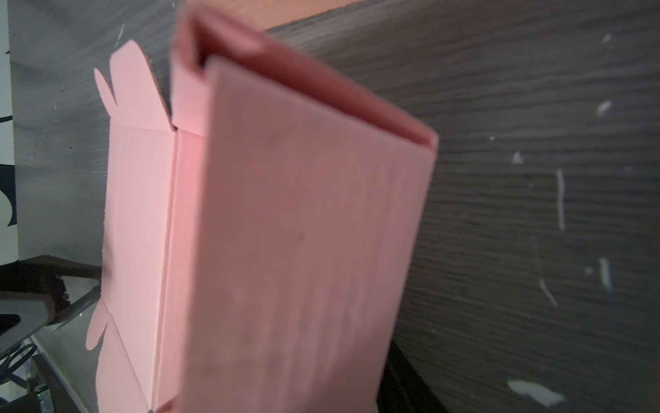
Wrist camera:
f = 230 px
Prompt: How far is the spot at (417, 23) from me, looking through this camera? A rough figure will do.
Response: Approx. 9 centimetres

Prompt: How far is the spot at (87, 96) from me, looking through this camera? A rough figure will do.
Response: Approx. 24 centimetres

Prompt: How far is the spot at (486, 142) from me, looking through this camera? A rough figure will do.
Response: Approx. 8 centimetres

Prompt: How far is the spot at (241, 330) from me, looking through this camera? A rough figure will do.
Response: Approx. 4 centimetres

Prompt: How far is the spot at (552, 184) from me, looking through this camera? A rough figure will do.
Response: Approx. 7 centimetres

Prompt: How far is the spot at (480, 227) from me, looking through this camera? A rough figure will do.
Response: Approx. 8 centimetres

